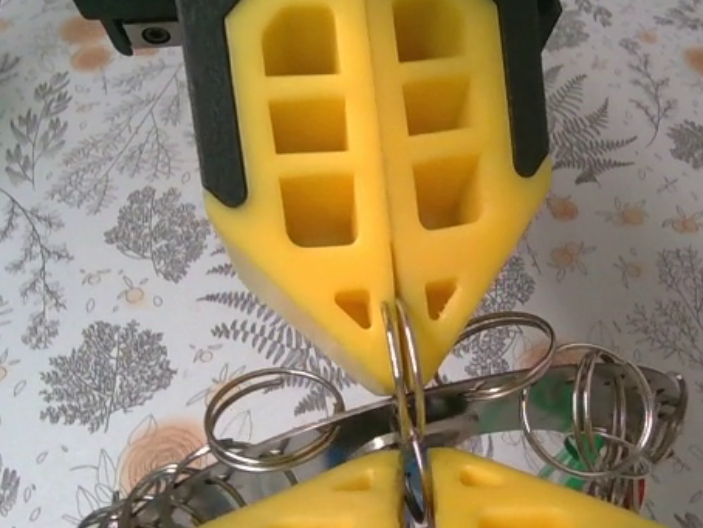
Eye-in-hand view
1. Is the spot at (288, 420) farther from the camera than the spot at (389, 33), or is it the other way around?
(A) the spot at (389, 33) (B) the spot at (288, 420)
B
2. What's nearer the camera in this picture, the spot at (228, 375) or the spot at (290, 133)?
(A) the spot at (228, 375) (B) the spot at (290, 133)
B
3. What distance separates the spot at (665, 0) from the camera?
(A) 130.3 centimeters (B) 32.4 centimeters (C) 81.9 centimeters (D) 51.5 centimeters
D
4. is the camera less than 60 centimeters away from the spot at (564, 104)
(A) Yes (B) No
A
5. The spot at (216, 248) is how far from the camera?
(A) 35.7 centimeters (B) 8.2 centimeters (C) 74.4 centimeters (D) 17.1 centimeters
A
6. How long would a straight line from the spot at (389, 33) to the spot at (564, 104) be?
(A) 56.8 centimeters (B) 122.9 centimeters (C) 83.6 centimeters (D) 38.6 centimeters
D
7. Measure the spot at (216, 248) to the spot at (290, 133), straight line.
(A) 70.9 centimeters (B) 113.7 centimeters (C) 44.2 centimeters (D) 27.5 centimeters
D
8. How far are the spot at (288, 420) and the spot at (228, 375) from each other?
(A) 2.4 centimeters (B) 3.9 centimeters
B
